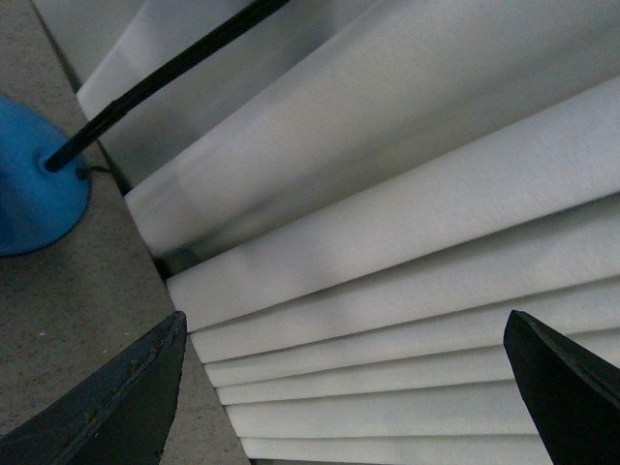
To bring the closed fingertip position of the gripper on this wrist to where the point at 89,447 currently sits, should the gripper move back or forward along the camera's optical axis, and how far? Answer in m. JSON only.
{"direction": "back", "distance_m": 0.039}

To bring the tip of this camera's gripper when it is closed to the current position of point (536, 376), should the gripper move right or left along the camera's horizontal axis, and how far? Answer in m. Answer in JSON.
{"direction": "right", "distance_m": 0.044}

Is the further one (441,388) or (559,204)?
(441,388)

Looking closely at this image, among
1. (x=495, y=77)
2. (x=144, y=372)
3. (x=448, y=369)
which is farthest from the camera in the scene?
(x=448, y=369)

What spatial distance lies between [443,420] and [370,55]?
0.770 feet

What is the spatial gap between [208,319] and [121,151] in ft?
0.674

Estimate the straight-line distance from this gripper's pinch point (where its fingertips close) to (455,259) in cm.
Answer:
14.7

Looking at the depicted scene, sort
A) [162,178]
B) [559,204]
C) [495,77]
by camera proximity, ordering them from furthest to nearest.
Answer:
[162,178] → [495,77] → [559,204]

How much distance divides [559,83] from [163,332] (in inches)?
9.57

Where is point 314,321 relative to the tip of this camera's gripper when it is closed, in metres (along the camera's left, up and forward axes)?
(0.005, -0.042, 0.194)

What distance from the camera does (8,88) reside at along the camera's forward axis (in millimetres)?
344

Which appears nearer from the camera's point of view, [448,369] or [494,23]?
[494,23]

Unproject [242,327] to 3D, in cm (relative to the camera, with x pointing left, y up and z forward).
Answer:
(6.2, -8.2, 35.0)

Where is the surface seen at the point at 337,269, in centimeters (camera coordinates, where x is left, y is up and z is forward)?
(-1.8, -2.2, 26.5)

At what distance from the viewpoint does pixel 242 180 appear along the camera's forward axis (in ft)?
1.001

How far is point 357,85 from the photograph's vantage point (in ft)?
0.742

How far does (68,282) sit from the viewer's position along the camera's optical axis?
32.9 centimetres

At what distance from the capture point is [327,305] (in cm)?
28.5

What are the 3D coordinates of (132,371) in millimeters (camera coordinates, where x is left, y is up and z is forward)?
(34, -26, 73)

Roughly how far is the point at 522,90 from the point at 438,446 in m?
0.238

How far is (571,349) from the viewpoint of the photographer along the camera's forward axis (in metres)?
0.081

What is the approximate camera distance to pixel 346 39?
22.5cm

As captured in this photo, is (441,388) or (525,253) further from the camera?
(441,388)

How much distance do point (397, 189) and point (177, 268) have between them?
286 mm

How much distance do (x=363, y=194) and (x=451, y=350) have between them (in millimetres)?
117

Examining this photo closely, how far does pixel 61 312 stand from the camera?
0.317m

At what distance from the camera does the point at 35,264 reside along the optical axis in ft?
1.028
